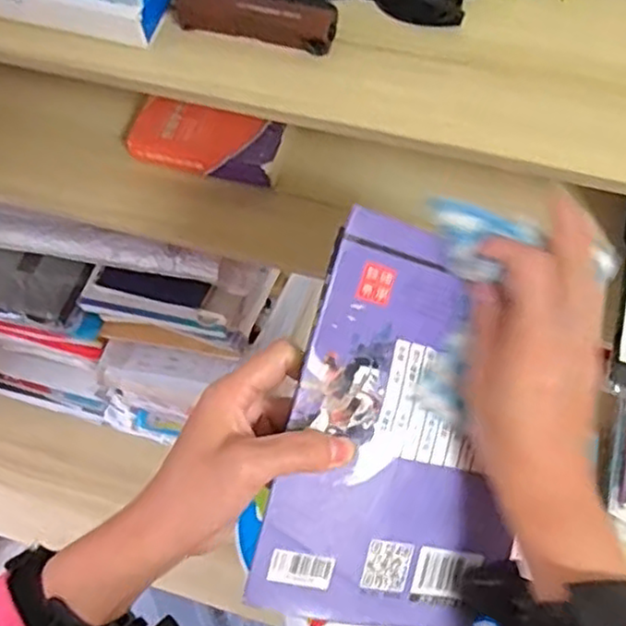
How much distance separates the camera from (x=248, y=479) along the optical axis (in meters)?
0.334

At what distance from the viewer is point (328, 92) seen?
48.2 cm

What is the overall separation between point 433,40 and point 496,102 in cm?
6.7

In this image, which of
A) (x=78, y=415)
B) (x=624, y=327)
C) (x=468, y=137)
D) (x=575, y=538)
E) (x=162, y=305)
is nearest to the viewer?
(x=575, y=538)

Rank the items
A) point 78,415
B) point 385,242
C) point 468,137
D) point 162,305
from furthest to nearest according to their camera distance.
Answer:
point 78,415 → point 162,305 → point 468,137 → point 385,242

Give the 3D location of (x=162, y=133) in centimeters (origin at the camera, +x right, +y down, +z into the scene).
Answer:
(-14.8, -17.8, 71.1)

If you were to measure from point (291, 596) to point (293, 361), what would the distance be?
0.400 ft

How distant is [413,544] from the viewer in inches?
14.66

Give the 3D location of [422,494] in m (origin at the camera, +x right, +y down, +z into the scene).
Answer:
(0.060, 0.099, 0.373)

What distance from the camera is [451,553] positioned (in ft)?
1.249

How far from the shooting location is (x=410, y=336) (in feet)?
1.208

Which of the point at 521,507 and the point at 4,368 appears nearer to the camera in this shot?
the point at 521,507

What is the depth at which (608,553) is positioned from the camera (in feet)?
1.043

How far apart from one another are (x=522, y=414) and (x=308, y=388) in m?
0.106

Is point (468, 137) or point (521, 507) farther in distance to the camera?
point (468, 137)

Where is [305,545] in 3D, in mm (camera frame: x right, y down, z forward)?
(-4, 121, 359)

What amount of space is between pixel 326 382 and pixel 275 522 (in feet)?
0.250

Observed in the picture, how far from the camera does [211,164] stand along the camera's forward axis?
2.311 feet

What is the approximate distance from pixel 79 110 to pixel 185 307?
0.245m

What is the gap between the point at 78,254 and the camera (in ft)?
2.848

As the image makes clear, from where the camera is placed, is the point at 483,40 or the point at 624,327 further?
the point at 624,327

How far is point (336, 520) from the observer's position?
362mm

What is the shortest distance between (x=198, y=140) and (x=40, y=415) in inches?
22.12
